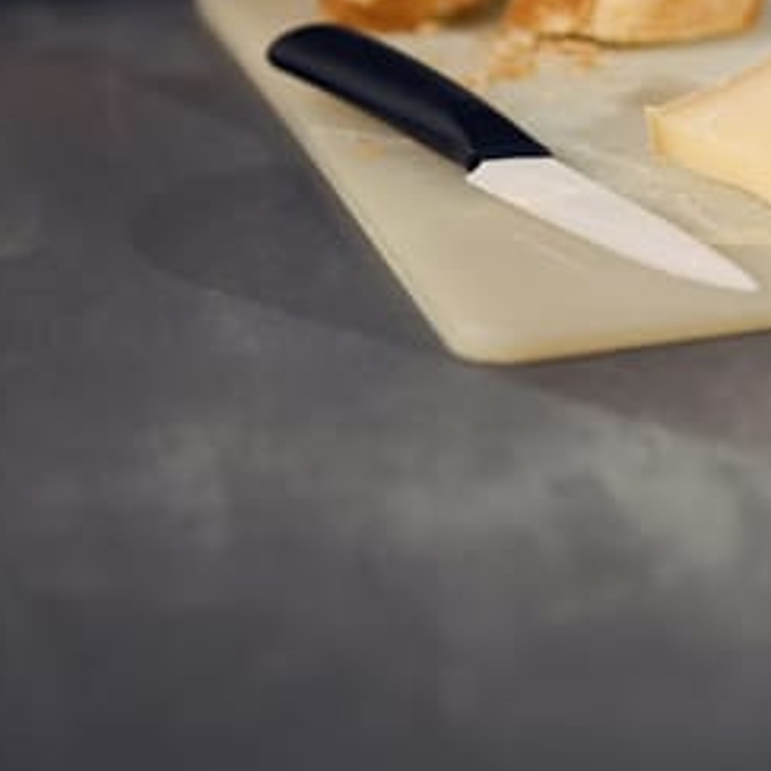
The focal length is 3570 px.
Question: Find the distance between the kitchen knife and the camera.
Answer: about 34.9in

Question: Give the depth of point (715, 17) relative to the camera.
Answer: about 40.0in

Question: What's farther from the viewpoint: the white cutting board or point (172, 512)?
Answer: the white cutting board

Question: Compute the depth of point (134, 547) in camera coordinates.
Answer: about 28.8in

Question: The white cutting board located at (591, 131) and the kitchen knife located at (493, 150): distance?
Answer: about 2.2in

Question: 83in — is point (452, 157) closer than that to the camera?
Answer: yes

